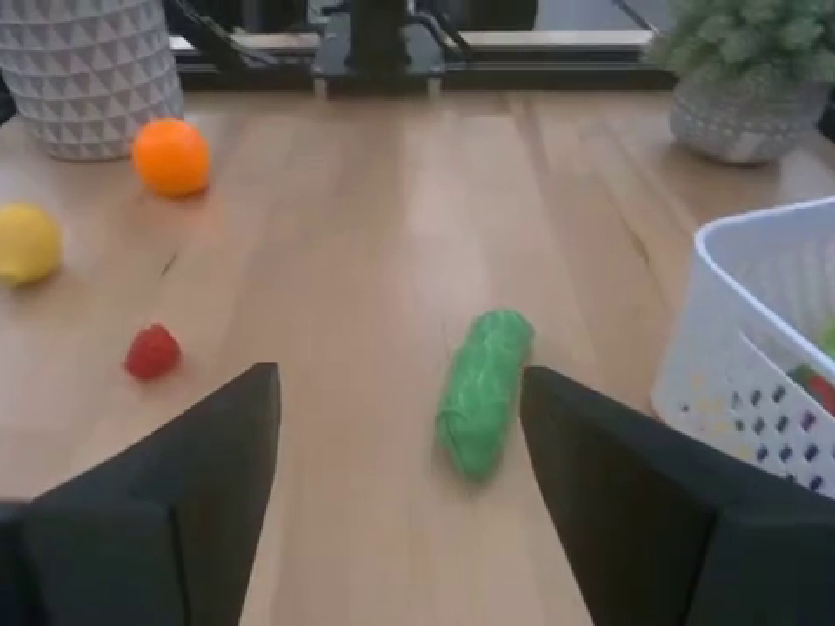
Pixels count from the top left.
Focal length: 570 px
**After a vertical cut through the gripper's center, which piece, left or right, should I keep to hold on to the red berry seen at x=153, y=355?**
left

**In a list sorted by increasing x-coordinate, would an object exactly at the image centre come after or before the red berry?**
after

